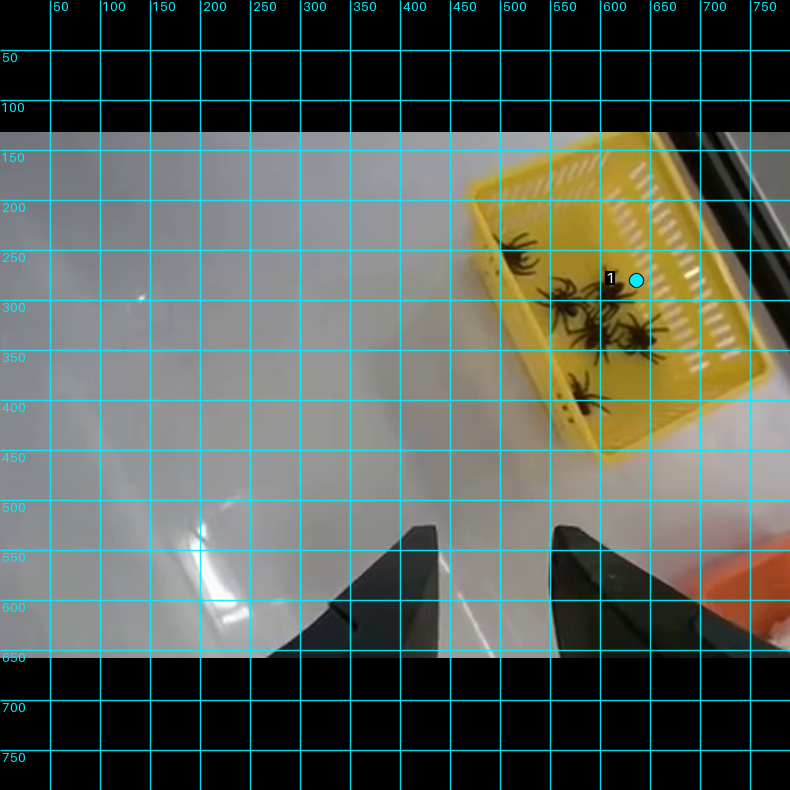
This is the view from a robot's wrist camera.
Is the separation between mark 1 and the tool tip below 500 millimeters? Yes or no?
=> yes
